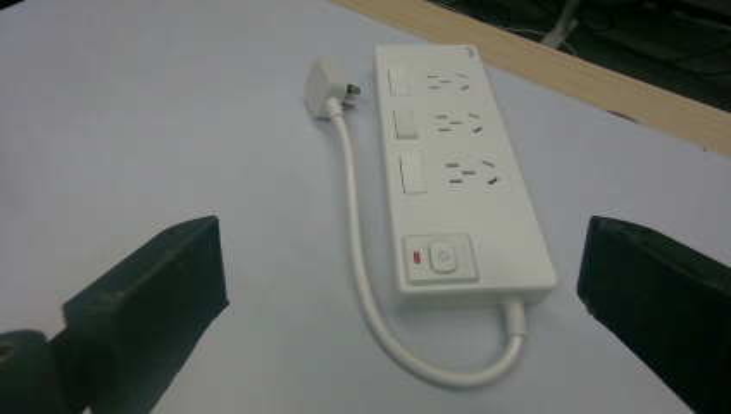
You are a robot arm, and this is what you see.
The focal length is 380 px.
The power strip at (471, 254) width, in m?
0.084 m.
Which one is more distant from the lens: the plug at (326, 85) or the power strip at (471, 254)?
The plug.
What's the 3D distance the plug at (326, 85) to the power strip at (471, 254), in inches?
6.2 in.
